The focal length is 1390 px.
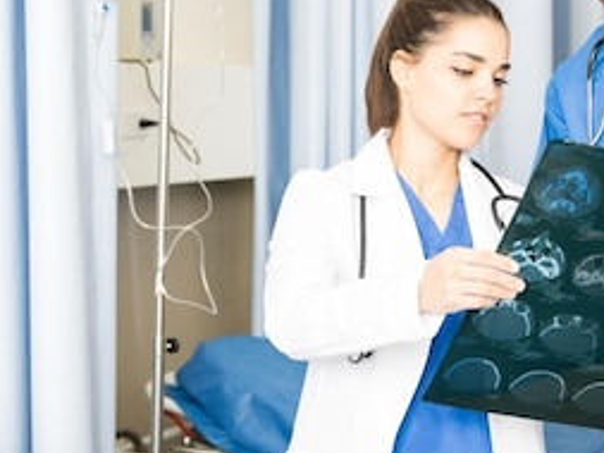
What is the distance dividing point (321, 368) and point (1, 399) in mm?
495

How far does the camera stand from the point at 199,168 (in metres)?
3.18

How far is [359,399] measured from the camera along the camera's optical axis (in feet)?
6.06

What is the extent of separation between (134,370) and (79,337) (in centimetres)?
123

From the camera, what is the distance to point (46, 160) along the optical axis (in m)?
2.01

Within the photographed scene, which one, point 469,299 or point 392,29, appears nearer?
point 469,299

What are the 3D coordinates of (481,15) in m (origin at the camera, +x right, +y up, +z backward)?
(0.24, 0.29, -1.88)

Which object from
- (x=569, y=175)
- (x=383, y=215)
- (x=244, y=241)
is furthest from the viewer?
(x=244, y=241)

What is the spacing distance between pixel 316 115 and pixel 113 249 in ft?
3.41

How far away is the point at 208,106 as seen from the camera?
3.21m

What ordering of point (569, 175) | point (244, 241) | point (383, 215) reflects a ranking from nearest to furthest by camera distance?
point (569, 175)
point (383, 215)
point (244, 241)

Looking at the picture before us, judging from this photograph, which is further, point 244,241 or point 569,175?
point 244,241

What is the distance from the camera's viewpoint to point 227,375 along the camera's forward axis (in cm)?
289

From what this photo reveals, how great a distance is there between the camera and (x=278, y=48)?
3261mm

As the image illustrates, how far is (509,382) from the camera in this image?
1709 mm

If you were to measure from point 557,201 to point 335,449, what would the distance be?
497 mm

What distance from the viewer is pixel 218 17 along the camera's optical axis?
11.4 ft

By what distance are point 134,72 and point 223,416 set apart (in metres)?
0.75

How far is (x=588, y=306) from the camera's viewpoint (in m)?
1.65

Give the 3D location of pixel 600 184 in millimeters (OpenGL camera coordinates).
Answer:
(337, 47, -1572)

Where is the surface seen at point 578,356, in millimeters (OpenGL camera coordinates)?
(336, -158, -1693)

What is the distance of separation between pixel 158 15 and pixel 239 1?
0.49 m

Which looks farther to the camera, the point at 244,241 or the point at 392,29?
the point at 244,241
